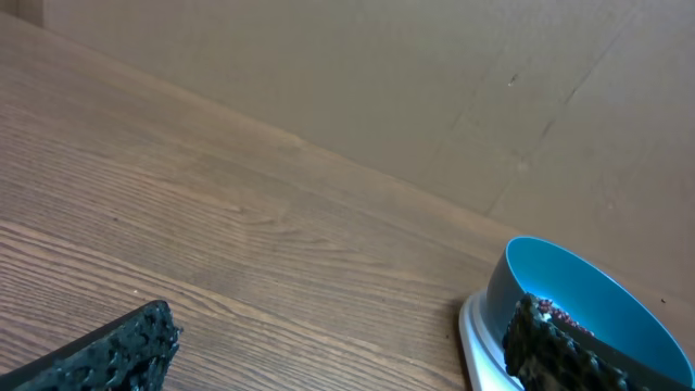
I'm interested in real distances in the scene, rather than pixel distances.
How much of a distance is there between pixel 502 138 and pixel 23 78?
2.242ft

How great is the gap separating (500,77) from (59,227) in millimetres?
586

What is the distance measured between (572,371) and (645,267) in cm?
85.1

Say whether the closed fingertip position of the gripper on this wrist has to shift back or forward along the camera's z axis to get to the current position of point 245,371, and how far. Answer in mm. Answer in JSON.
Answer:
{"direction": "forward", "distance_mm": 150}

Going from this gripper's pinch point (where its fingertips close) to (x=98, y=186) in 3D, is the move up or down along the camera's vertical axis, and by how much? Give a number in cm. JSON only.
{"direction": "up", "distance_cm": 4.3}

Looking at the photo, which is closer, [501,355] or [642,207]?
[501,355]

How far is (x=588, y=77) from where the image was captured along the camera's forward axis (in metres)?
0.547

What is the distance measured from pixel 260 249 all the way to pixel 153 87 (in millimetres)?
368

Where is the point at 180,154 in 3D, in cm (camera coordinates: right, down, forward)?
(-20.5, -5.1, 42.8)

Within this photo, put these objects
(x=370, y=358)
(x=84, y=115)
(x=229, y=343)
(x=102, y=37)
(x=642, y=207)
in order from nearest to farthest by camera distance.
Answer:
(x=229, y=343)
(x=370, y=358)
(x=84, y=115)
(x=102, y=37)
(x=642, y=207)

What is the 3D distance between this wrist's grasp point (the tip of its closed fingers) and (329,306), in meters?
0.241

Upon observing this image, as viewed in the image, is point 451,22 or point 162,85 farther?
point 162,85

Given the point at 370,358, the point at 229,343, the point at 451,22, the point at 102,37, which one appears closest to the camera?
the point at 229,343

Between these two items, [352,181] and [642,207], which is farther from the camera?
[642,207]

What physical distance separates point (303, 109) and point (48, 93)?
336 mm

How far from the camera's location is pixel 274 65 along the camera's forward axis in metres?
0.565

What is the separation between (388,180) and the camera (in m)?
0.611

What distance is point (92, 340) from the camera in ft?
0.229

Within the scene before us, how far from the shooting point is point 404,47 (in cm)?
54.3

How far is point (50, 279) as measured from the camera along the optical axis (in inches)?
9.61

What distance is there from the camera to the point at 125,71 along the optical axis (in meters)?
0.554

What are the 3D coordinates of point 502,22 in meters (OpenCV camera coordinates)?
(0.227, -0.258, 0.519)

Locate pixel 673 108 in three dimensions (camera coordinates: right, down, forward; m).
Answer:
(0.522, -0.142, 0.561)

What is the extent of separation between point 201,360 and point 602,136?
2.190 ft

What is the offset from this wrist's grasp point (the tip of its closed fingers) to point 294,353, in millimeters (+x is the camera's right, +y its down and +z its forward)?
(-41, 88, 177)

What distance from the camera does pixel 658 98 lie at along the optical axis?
555 millimetres

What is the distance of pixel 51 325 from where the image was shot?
22.1 cm
